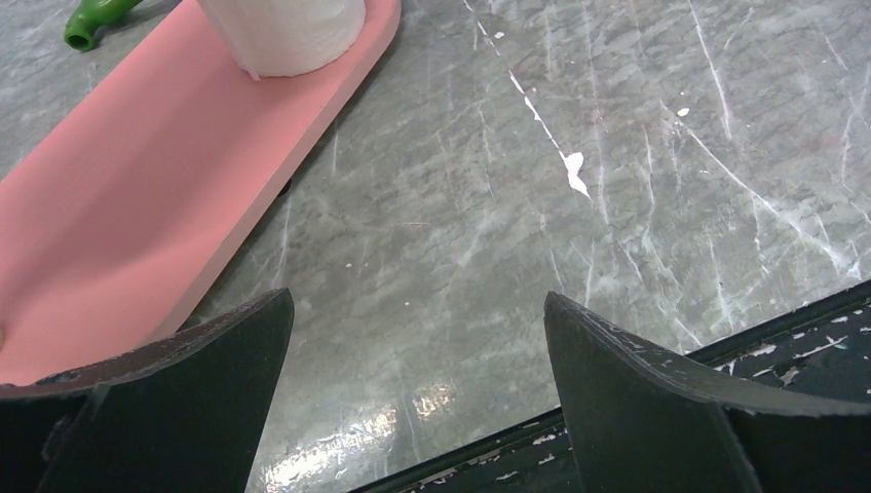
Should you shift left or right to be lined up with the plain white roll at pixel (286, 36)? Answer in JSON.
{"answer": "left"}
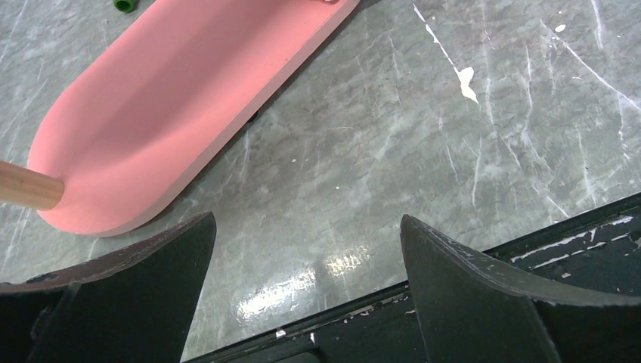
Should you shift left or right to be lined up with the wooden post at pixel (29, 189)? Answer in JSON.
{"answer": "left"}
